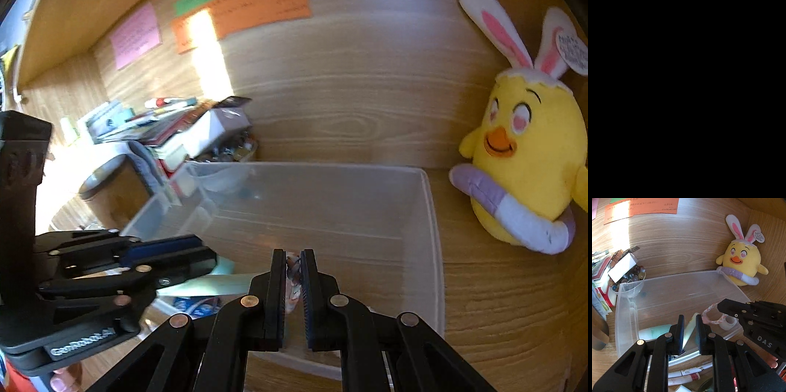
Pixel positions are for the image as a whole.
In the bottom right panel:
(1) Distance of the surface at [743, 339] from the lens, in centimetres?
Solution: Maybe 18.1 cm.
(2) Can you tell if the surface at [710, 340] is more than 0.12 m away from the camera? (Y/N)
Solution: N
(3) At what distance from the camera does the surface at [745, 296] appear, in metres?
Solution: Depth: 0.181 m.
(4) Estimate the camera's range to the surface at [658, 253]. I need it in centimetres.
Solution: It's 25.1 cm away.
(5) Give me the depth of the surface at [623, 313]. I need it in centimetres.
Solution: About 13.0 cm from the camera.
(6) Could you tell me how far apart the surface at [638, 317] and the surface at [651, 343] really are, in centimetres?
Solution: Best guess: 14.6 cm.
